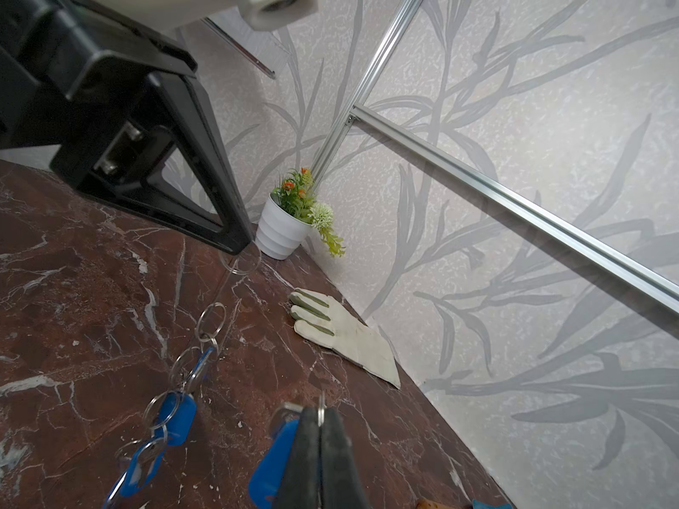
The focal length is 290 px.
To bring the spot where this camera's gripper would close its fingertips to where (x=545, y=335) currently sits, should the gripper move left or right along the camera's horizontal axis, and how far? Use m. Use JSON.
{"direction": "right", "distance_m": 0.380}

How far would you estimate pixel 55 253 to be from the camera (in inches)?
13.28

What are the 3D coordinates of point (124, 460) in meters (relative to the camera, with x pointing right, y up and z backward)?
(-0.184, -0.164, -0.229)

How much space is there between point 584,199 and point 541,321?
21.6 cm

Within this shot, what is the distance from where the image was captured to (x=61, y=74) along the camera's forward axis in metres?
0.08

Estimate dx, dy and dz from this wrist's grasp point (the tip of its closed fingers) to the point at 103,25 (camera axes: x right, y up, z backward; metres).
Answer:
(-0.077, 0.127, -0.001)

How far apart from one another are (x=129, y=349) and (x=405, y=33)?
89.3 centimetres

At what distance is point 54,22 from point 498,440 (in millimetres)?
737

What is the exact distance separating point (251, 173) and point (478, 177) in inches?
21.76

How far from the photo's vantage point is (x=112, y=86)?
0.10 meters

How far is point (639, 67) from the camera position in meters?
0.52

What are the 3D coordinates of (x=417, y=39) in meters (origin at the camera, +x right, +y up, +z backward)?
(0.196, 0.512, -0.753)

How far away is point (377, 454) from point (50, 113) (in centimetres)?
46.8

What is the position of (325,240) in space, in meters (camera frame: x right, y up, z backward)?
(-0.037, 0.031, -0.687)

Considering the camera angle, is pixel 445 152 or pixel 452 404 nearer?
pixel 452 404

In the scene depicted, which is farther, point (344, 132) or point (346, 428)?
point (344, 132)

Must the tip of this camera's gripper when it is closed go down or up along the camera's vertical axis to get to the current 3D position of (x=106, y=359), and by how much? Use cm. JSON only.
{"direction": "down", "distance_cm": 5.1}

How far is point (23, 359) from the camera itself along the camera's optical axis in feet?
0.78

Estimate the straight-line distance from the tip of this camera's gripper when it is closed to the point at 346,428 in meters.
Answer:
0.36

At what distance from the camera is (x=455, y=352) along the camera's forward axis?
0.63 m

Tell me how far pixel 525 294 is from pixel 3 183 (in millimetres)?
873

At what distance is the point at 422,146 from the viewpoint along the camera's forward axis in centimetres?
68.6

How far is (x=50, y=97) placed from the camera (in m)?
0.09

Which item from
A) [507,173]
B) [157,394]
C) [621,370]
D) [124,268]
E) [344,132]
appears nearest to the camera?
[157,394]

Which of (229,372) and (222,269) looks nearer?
(229,372)

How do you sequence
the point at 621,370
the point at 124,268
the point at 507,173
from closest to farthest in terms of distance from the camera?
the point at 124,268 → the point at 621,370 → the point at 507,173

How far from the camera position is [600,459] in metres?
0.49
